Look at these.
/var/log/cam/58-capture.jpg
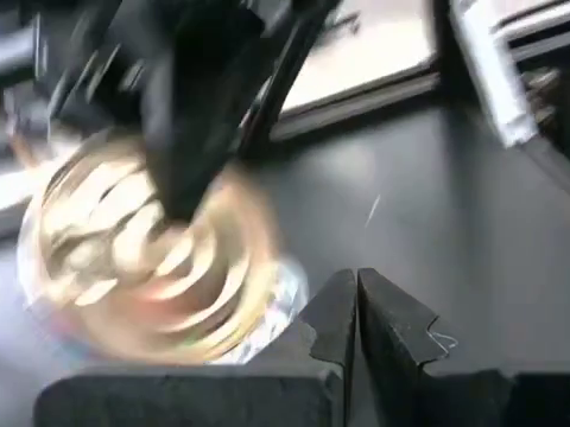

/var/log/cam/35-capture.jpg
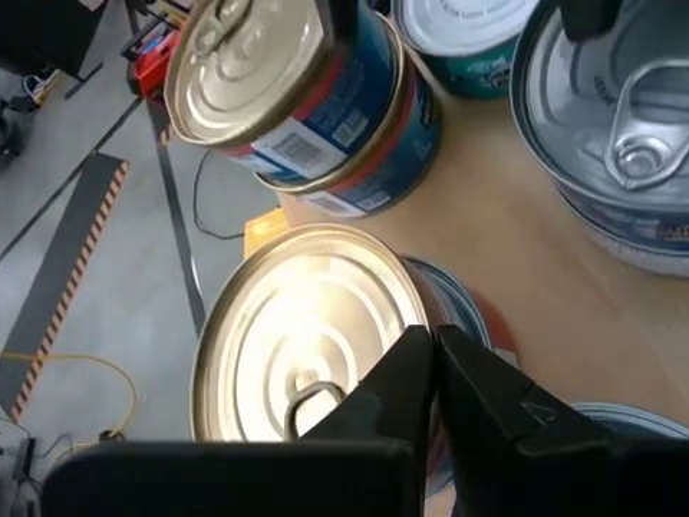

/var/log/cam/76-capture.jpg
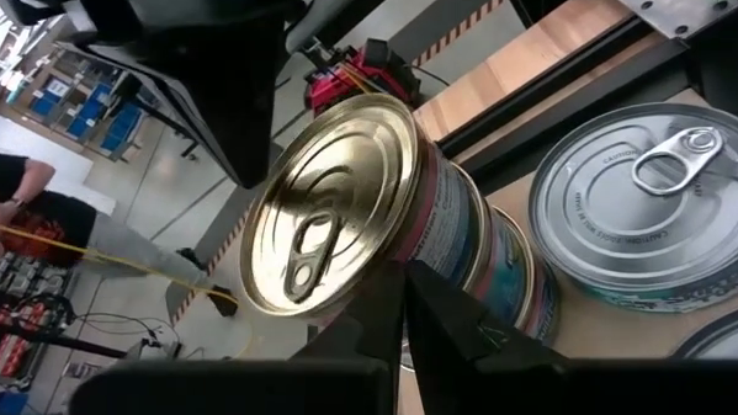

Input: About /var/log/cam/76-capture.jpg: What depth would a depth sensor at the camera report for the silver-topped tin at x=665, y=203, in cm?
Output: Somewhere near 14.9 centimeters.
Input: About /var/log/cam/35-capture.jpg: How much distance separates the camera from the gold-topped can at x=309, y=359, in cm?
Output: Depth: 12.8 centimeters.
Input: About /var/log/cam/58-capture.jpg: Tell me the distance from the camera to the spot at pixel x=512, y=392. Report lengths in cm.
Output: I'd say 3.3 centimeters.
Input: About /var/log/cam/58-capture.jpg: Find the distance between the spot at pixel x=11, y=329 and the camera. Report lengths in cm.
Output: Approximately 34.9 centimeters.
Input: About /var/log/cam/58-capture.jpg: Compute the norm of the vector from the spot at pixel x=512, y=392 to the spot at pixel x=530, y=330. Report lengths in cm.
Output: Estimated: 19.4 centimeters.
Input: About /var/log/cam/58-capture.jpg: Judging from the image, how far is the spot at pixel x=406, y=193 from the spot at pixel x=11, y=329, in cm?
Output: Somewhere around 35.4 centimeters.
